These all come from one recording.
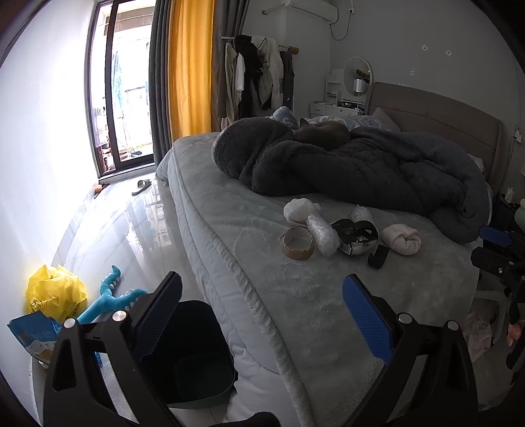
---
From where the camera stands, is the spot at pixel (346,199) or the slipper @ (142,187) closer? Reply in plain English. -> The spot at pixel (346,199).
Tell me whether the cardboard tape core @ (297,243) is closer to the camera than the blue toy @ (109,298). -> Yes
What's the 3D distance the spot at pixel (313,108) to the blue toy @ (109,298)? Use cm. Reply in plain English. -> Roughly 280.0 centimetres.
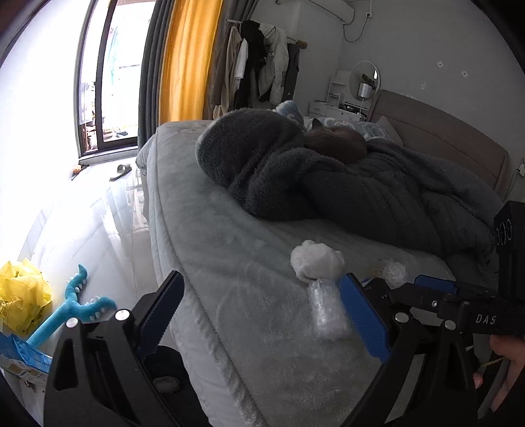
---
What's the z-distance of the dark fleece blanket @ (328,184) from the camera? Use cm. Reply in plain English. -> 30.3 centimetres from the camera.
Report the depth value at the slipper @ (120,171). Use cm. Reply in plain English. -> About 131.8 centimetres.
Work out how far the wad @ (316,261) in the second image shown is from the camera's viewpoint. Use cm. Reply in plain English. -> Looks like 22.0 centimetres.
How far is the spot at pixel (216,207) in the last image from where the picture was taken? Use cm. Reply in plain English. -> 35.4 centimetres from the camera.
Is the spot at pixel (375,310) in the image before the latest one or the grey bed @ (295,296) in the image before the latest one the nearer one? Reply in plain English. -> The spot at pixel (375,310) in the image before the latest one, I think.
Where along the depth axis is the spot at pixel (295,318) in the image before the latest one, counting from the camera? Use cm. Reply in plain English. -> 20.1 centimetres, roughly.
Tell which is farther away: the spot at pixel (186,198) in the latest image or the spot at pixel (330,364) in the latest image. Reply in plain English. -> It would be the spot at pixel (186,198) in the latest image.
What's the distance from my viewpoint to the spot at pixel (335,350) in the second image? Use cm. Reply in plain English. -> It's roughly 15.8 centimetres from the lens.
